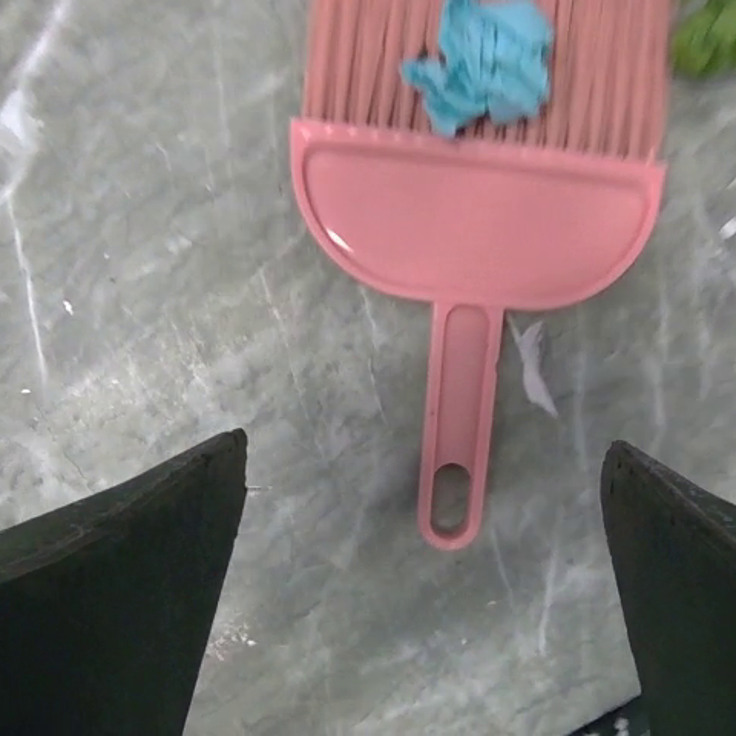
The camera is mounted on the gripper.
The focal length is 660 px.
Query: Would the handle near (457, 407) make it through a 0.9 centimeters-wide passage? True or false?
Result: false
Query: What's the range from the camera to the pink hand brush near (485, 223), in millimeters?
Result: It's about 215 millimeters away.
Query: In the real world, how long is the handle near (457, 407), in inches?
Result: 3.1 inches.
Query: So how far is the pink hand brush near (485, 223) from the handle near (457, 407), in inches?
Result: Estimated: 2.4 inches.
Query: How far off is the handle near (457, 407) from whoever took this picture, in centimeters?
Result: Approximately 21.8 centimeters.
